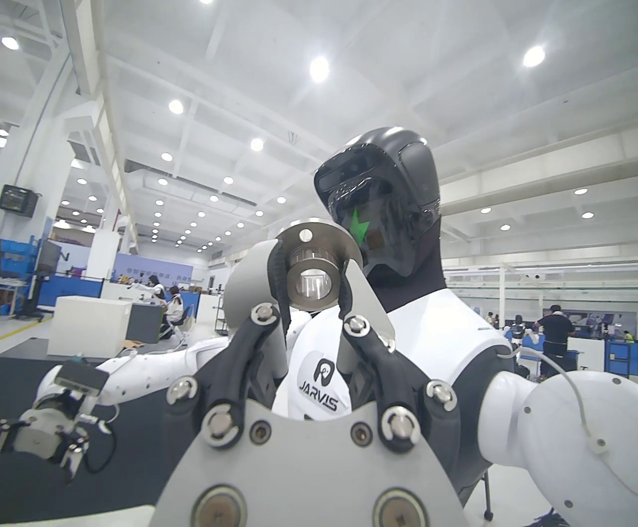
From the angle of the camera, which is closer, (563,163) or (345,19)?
(345,19)

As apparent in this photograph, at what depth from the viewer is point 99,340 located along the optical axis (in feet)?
3.258

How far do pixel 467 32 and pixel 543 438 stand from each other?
469.3 centimetres

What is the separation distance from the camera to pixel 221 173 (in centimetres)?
626.8

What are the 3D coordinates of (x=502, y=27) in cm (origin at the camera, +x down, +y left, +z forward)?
(-316.8, -252.9, 275.8)

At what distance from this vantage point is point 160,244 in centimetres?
718.3

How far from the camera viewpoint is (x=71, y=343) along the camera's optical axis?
0.939 metres

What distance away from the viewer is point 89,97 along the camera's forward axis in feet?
12.754

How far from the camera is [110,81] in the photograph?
3969mm

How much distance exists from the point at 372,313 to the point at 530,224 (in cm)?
842.4

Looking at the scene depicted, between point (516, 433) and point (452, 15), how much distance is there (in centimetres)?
456.0

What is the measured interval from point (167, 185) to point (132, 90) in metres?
2.880

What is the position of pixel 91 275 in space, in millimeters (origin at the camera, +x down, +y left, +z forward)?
(207, 5403, 5614)

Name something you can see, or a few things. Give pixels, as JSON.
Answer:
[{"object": "flange", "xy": [312, 243]}]

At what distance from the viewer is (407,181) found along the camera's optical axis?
310 mm

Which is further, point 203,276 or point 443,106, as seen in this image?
point 203,276

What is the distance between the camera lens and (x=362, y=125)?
446.7cm

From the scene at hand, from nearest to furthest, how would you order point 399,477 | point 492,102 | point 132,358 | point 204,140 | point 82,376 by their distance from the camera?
point 399,477 < point 82,376 < point 132,358 < point 492,102 < point 204,140
